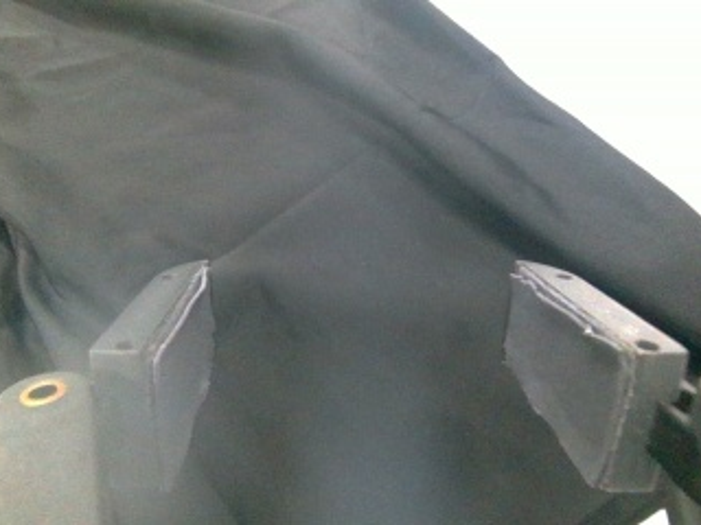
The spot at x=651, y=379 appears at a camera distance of 2.9in.
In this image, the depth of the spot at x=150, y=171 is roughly 8.6in.
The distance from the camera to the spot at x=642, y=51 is 7.9in.
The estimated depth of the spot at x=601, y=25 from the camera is 8.2in.
